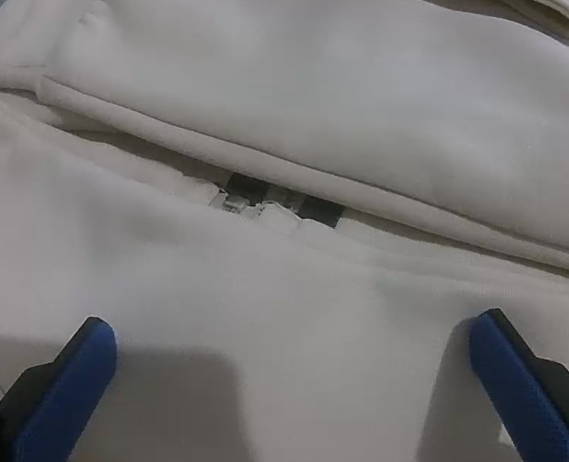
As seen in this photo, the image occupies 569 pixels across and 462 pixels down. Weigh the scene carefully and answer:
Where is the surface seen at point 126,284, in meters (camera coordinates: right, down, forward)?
(-0.047, 0.017, 0.127)

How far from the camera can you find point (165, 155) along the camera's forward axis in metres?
0.15

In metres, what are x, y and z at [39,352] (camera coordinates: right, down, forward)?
(-0.079, 0.041, 0.125)

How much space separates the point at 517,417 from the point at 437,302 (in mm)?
43

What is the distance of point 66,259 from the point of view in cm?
13.6

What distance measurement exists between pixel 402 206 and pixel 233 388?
0.232ft

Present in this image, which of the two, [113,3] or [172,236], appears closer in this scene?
[172,236]

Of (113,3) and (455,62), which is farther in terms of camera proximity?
(113,3)

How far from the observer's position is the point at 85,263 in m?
0.13

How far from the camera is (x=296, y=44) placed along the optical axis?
0.529 ft

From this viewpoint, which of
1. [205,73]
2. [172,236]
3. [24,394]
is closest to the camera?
[24,394]

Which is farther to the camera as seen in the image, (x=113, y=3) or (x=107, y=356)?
(x=113, y=3)

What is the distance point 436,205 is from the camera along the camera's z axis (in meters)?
0.12

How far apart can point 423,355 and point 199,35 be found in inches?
5.86

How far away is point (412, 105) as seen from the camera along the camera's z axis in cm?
13.6

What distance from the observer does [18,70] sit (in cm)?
18.0

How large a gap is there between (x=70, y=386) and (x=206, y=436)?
40mm

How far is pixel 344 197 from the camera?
0.437ft

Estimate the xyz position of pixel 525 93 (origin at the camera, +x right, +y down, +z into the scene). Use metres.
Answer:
(0.082, -0.046, 0.129)

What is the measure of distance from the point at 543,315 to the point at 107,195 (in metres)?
0.14

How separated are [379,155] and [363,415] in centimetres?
7.5

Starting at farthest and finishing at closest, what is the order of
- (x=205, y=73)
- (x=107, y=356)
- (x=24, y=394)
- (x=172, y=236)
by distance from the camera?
(x=205, y=73) → (x=172, y=236) → (x=107, y=356) → (x=24, y=394)

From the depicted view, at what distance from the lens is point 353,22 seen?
0.537ft
